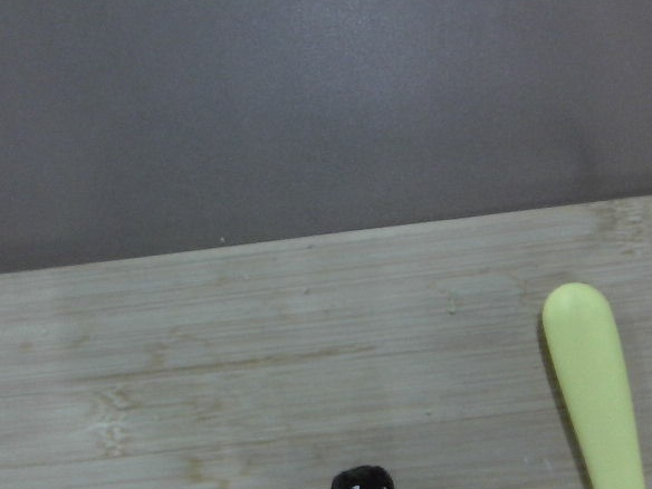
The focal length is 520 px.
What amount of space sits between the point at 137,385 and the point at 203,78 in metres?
0.115

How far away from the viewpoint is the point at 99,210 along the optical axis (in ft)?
0.630

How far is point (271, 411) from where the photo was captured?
166 mm

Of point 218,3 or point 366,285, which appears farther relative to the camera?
point 218,3

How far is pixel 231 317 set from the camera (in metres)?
0.171

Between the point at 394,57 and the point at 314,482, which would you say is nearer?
the point at 314,482

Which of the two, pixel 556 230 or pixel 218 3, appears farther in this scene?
pixel 218 3

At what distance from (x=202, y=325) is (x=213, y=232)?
37 mm

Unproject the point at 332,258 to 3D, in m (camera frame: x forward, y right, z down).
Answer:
(0.172, 0.002, 0.005)

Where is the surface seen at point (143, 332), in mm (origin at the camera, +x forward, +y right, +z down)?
(171, -60, 29)

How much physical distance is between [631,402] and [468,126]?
0.353 feet

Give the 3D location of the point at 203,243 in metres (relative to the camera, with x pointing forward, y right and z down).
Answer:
(0.190, -0.045, 0.000)

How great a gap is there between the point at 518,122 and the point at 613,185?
0.041m

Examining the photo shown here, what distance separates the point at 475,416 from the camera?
0.164m

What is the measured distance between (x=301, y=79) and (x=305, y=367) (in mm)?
107

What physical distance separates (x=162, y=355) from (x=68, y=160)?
85 mm

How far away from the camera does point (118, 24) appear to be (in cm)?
20.1

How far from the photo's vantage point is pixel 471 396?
0.541ft

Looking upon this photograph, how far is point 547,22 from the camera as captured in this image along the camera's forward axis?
19.7cm

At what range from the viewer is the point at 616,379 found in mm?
159

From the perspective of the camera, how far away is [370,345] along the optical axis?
16.8 centimetres
